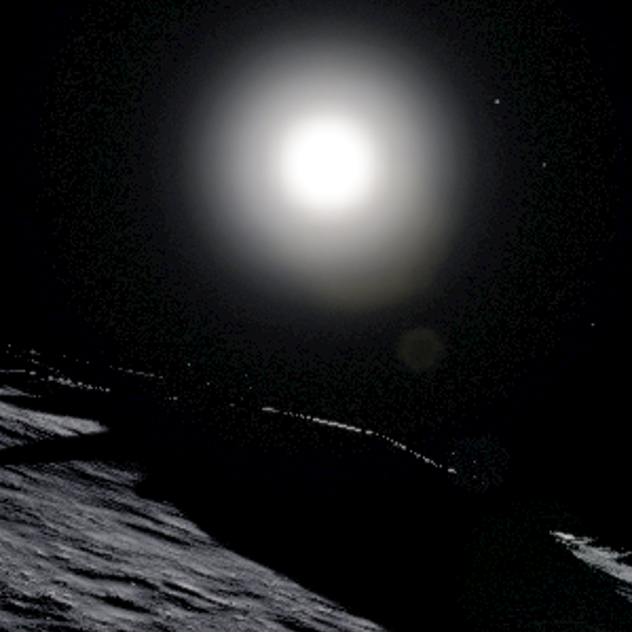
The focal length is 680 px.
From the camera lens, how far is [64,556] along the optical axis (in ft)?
29.3

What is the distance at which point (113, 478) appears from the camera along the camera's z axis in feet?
52.8

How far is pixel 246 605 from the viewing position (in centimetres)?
906

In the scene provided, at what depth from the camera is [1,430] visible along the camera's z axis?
59.1ft

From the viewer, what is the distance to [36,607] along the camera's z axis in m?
6.93

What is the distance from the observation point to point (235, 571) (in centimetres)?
1079

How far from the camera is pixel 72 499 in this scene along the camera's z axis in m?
12.5

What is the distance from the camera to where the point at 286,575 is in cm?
1156

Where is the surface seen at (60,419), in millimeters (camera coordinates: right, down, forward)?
(-8188, 3737, 24431)

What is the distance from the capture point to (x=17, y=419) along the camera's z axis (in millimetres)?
21158
